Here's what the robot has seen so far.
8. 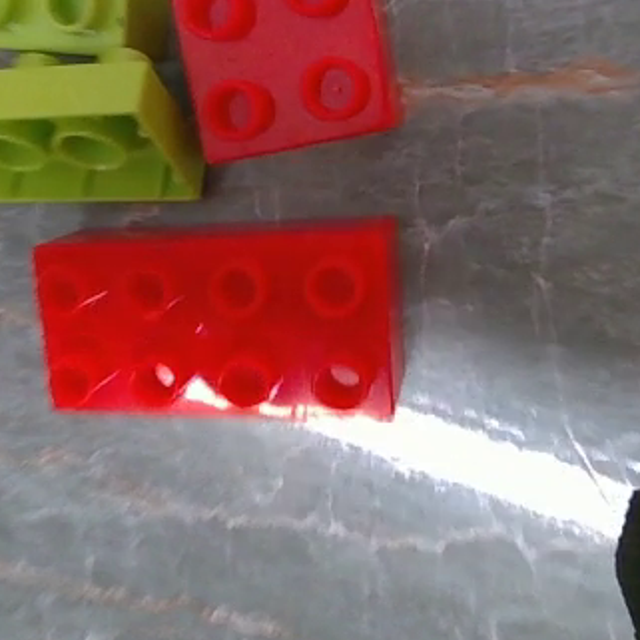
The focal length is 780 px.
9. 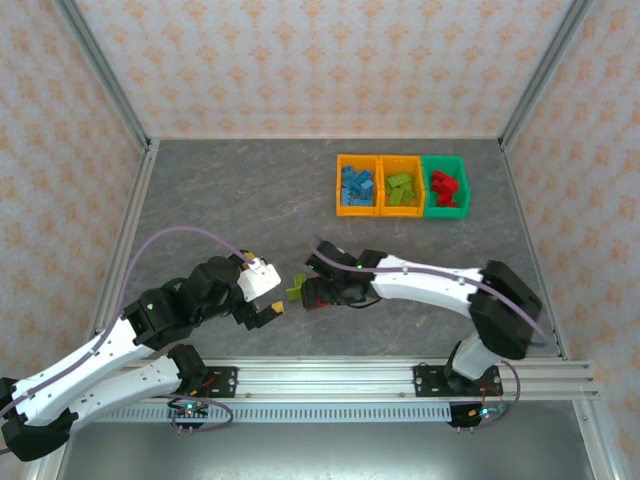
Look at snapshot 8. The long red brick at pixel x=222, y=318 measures 3.2 cm across.
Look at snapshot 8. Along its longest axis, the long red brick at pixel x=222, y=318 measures 6.4 cm.
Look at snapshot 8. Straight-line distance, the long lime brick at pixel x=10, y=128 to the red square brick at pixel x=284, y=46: 4.8 cm.
